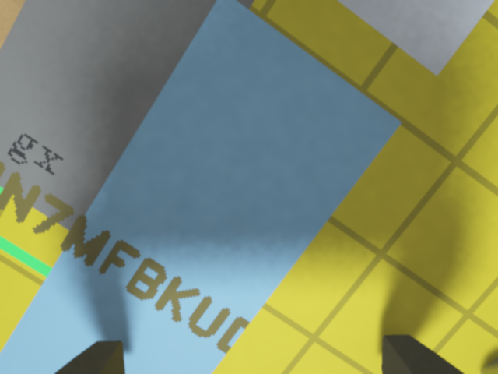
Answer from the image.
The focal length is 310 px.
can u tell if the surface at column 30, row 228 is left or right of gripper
left
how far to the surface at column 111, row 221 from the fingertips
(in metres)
roughly 0.061 metres
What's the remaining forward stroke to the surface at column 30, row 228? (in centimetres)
0.6 centimetres or so.
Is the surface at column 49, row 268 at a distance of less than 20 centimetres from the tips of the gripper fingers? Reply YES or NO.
YES.
